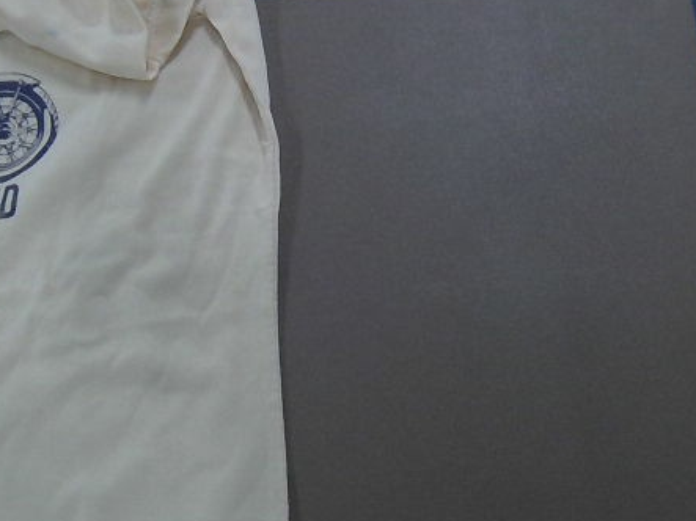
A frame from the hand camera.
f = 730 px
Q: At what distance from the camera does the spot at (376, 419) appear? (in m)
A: 0.282m
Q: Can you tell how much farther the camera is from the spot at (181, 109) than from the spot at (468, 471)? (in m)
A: 0.064m
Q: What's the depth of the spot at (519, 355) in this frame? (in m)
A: 0.288m
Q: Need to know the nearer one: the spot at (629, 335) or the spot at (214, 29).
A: the spot at (629, 335)
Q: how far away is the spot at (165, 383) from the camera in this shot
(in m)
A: 0.291m
